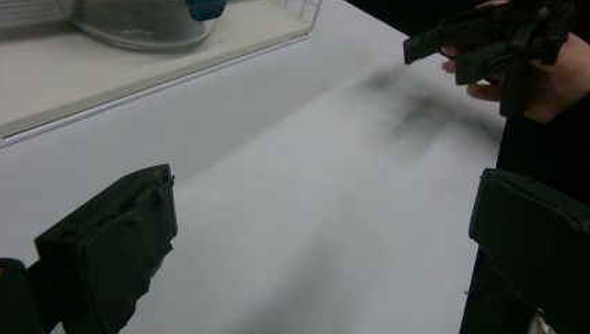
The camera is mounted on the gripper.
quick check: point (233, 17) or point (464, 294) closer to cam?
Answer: Closer: point (464, 294)
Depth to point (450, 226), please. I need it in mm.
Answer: Roughly 239 mm.
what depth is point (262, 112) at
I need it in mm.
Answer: 265 mm or so.
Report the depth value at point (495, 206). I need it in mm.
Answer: Somewhere near 80 mm.
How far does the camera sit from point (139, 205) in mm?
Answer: Around 67 mm.
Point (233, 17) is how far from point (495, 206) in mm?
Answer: 338 mm
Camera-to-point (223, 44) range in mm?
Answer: Approximately 296 mm.
